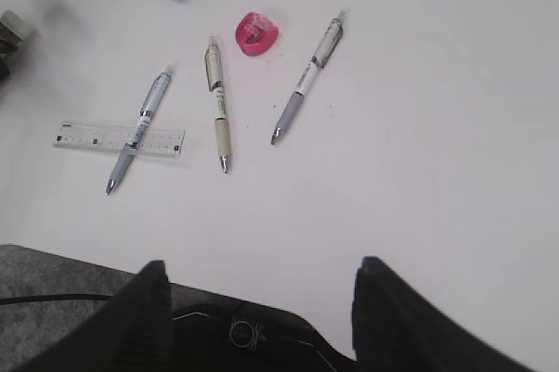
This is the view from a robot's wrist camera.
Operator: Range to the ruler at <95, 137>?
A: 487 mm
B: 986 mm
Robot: A
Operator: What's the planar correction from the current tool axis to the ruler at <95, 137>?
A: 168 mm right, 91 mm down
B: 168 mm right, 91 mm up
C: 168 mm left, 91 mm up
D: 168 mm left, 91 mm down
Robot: D
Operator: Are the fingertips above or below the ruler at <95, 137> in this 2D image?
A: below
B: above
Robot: A
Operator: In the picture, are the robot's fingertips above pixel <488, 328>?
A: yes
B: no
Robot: A
